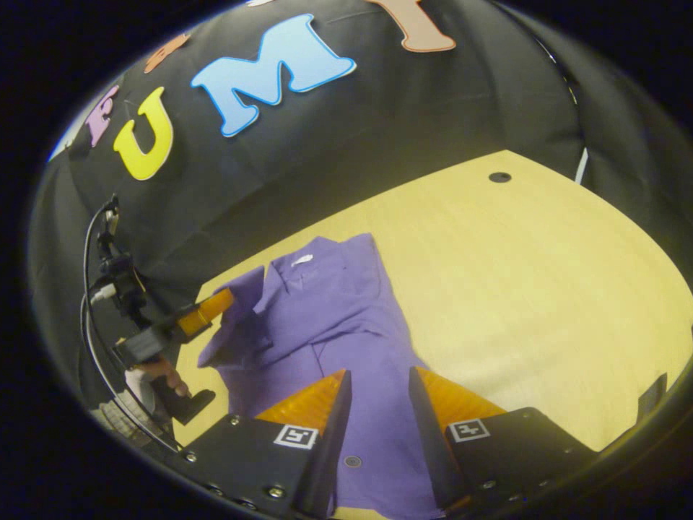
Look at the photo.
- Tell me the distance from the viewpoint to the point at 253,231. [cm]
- about 65.8 cm
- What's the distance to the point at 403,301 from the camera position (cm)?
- about 32.4 cm
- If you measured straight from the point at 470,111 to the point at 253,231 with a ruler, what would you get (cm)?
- about 71.7 cm
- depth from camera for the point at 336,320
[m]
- about 0.329 m
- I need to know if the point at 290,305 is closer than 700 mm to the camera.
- yes
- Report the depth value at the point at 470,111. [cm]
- about 41.0 cm
